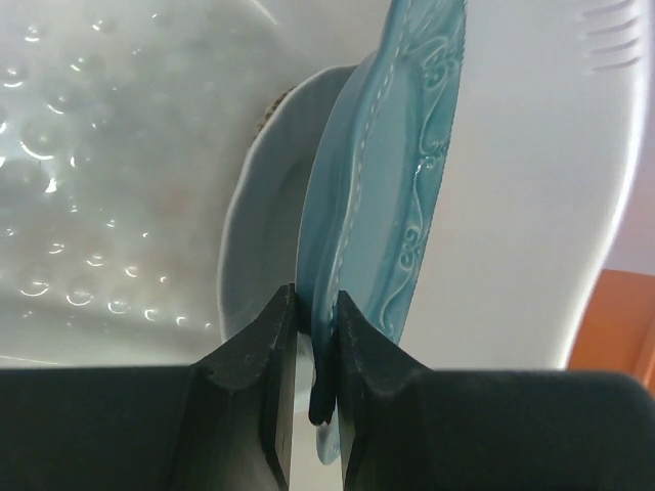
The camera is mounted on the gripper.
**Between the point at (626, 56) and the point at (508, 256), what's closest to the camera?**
The point at (626, 56) sits closer.

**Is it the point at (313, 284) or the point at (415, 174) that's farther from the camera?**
The more distant is the point at (415, 174).

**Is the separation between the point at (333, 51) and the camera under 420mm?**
yes

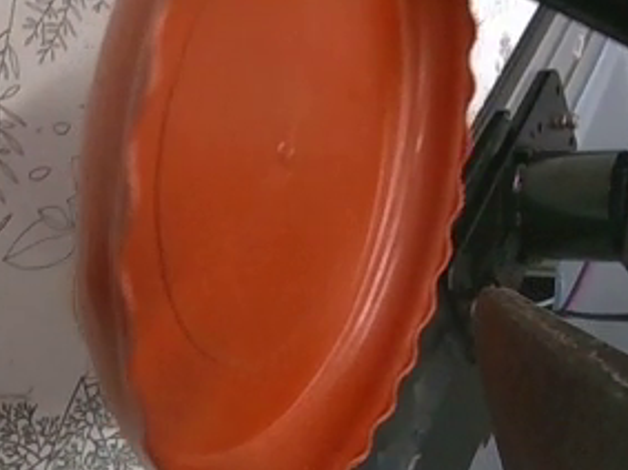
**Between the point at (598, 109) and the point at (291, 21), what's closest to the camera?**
The point at (291, 21) sits closer.

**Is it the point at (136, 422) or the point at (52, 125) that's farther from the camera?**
The more distant is the point at (52, 125).

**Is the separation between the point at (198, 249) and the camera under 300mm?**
yes

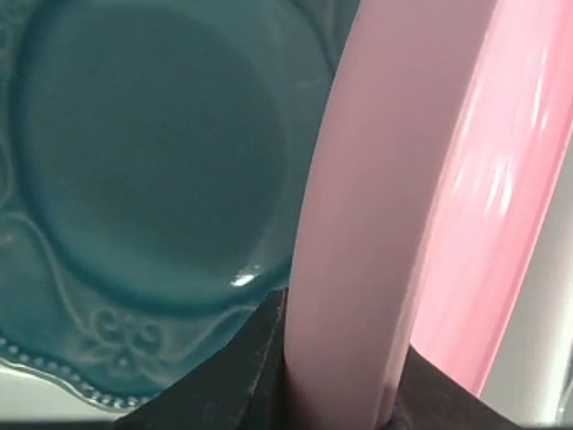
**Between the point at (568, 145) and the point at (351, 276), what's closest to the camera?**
The point at (351, 276) sits closer.

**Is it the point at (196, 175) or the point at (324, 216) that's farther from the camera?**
The more distant is the point at (196, 175).

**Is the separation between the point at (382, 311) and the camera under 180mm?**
yes

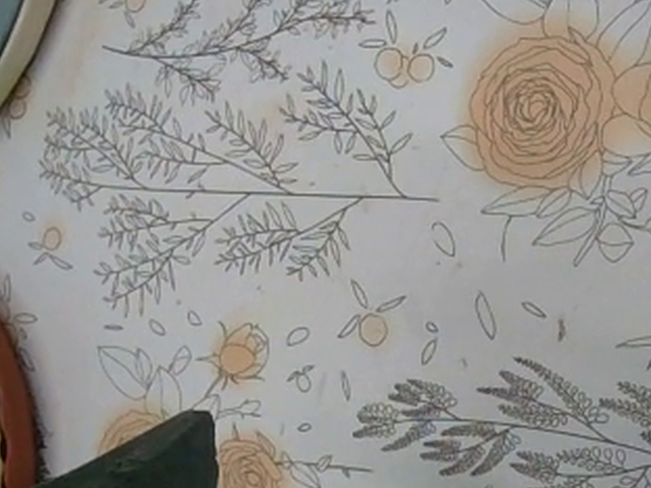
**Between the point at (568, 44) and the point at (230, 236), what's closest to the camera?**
The point at (568, 44) sits closer.

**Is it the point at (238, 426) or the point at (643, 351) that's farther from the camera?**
The more distant is the point at (238, 426).

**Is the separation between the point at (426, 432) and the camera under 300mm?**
yes

